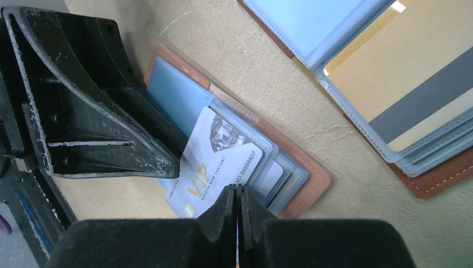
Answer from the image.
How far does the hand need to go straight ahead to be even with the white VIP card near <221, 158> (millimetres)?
16 mm
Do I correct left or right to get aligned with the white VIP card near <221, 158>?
left
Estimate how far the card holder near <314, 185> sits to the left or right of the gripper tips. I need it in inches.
1.9 in to the right
